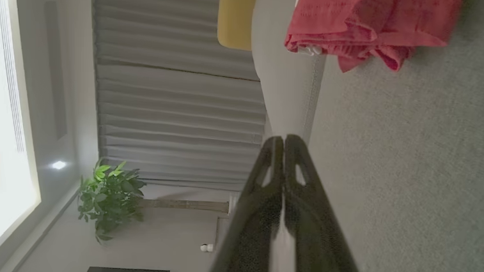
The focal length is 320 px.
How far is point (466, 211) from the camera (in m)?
0.156
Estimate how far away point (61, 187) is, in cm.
379.0
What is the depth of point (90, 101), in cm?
381.5
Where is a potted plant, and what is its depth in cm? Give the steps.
Location: (110, 196)
Endpoints: (109, 239), (112, 168)
Apparent size = √((112 − 109)² + (239 − 168)²) = 71 px
Actual size ≈ 77.1 cm
Depth = focal length × actual size ÷ apparent size = 320 × 77.1 ÷ 71 = 347.5 cm
